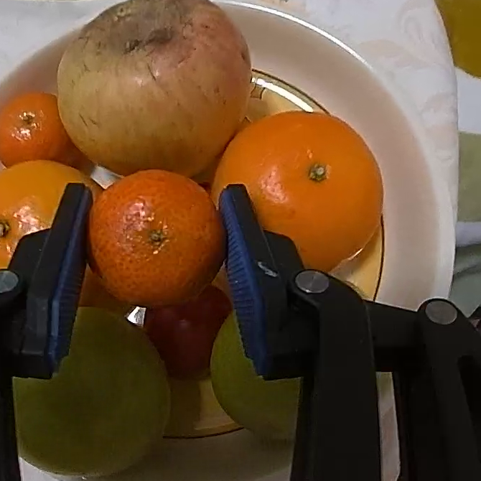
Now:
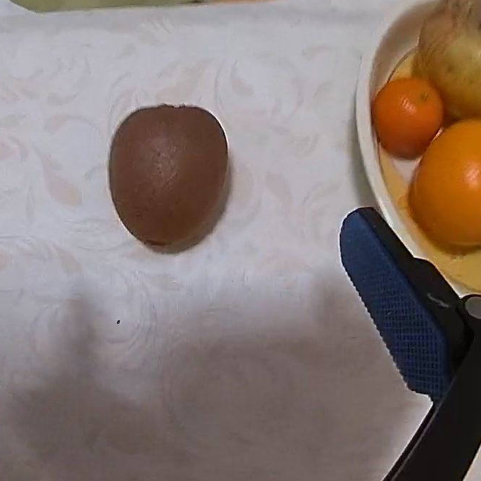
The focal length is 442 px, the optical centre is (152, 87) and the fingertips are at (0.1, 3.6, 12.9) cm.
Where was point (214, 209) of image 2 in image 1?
out of view
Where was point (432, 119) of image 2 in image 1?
[27, 144]
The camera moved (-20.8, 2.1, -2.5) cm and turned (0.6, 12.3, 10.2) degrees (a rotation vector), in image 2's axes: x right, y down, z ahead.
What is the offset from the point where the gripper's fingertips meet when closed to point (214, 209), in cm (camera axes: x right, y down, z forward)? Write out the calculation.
Match in image 1: out of view, so can't triangulate
Depth by eye ≈ 18.3 cm
Right of the camera ≈ 2.6 cm
Down from the camera ≈ 5.2 cm
Offset = (right, down, depth) − fingertips = (2.6, 5.2, 18.3) − (0.1, 3.6, 12.9) = (2.5, 1.6, 5.4) cm
Is that point where the fingertips would close? no
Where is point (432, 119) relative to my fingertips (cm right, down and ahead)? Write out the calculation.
Match in image 1: (27, 144)
Lens distortion: too large to triangulate
Depth by eye ≈ 17.7 cm
Right of the camera ≈ 13.1 cm
Down from the camera ≈ 1.5 cm
Offset = (right, down, depth) − fingertips = (13.1, 1.5, 17.7) − (0.1, 3.6, 12.9) = (13.0, -2.1, 4.8) cm
Is that point where the fingertips would close? no
